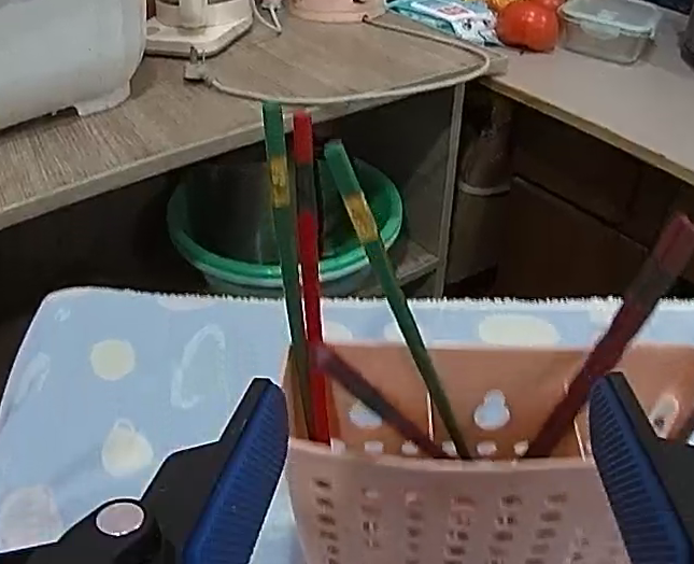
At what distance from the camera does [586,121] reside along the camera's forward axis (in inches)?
29.13

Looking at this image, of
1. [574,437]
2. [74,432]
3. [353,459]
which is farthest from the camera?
[74,432]

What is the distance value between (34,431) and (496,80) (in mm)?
694

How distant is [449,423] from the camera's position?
303 millimetres

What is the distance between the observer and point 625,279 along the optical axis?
3.075ft

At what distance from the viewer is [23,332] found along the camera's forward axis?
2.998ft

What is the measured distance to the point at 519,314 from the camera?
0.509 metres

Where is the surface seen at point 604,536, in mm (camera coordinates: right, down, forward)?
(113, 120, 272)

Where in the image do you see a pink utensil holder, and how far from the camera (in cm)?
(450, 510), 25.6 cm

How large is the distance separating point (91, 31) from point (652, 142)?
2.064 feet

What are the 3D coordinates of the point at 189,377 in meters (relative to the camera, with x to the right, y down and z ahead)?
(-0.110, 0.067, 0.452)

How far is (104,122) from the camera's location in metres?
0.654

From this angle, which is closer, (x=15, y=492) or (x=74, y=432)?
(x=15, y=492)

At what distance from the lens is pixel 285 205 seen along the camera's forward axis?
9.95 inches

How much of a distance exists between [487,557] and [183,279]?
80.6 cm

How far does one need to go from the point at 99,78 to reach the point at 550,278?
0.769 m

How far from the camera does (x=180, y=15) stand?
77.7 centimetres

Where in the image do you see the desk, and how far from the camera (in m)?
(89,462), 0.393 m

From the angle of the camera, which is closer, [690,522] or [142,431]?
[690,522]
